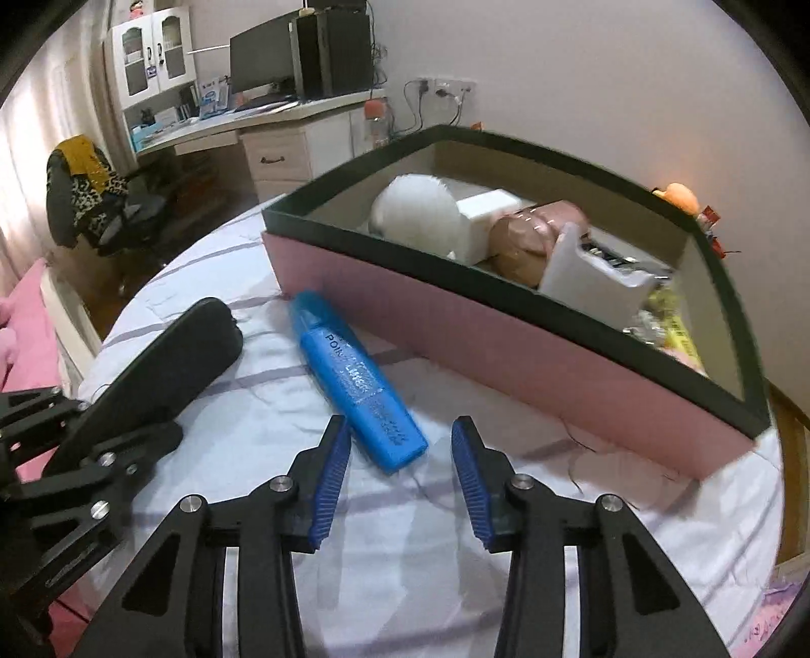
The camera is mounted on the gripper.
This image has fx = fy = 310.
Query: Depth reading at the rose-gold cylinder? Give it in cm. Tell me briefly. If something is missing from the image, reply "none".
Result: Estimated at 15.3cm.
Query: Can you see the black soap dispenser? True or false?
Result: False
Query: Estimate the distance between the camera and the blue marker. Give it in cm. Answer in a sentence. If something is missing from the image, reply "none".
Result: I'd say 13.2cm.
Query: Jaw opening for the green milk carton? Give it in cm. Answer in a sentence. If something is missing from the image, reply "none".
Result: none
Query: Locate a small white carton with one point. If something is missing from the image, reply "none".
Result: [485, 217]
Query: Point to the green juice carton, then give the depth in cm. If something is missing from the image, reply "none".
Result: none
